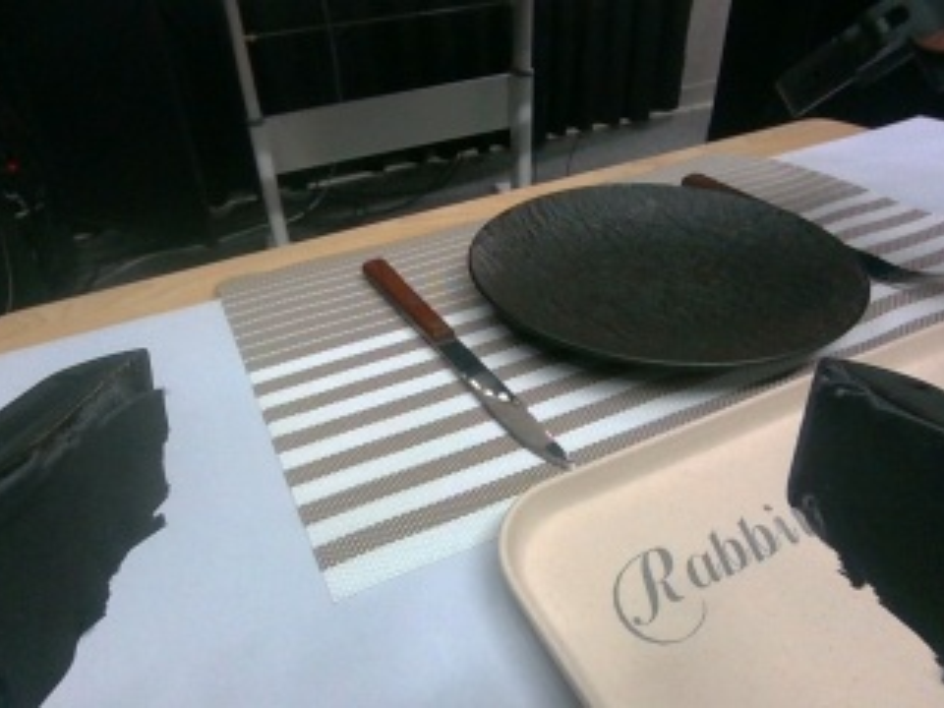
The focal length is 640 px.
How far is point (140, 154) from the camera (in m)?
1.58
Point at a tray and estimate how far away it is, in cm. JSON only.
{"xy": [765, 635], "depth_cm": 19.8}
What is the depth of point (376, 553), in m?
0.24
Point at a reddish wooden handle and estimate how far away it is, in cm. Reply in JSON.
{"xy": [382, 275], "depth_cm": 39.4}
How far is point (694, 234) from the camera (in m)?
0.40
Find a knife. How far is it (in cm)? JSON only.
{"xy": [500, 402], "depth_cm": 29.8}
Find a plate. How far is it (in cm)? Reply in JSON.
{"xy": [647, 272], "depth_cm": 37.3}
